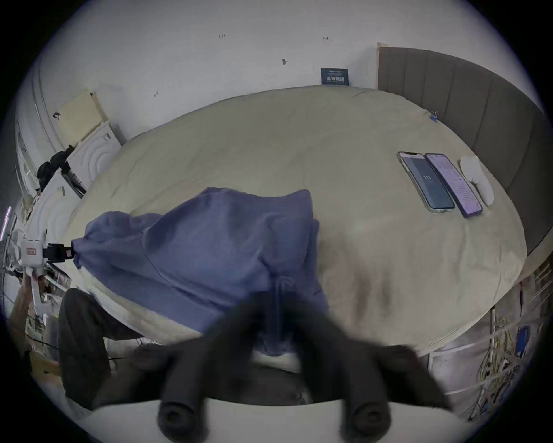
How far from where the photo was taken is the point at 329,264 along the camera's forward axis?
167 mm

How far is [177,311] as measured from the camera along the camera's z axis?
16.0 centimetres

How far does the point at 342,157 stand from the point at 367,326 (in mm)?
259

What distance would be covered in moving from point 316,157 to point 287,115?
24.5cm

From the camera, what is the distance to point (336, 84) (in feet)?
2.429

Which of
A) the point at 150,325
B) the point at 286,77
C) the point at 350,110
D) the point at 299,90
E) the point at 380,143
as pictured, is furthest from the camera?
the point at 286,77

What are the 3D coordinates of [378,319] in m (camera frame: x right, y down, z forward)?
(0.101, 0.098, 0.124)

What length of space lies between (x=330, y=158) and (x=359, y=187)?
0.079m

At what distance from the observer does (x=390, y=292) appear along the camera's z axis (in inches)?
5.36

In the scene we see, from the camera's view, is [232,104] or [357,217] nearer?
[357,217]

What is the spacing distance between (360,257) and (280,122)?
1.261 ft

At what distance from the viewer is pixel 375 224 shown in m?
0.182

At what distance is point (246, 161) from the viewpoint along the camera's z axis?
0.296 metres

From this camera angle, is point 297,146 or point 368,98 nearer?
point 297,146

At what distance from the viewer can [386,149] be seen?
25.7cm

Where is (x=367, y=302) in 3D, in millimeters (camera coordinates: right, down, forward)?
(93, 82, 137)

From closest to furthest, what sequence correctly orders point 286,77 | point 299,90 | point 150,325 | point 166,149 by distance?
point 150,325 → point 166,149 → point 299,90 → point 286,77

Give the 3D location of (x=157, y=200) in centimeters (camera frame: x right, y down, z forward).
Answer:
(-25.0, -4.4, 28.2)

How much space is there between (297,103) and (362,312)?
625 millimetres

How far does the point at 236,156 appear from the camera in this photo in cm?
31.5

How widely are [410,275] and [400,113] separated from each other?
0.506m

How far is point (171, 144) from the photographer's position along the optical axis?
467mm

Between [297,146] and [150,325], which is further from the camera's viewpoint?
[297,146]
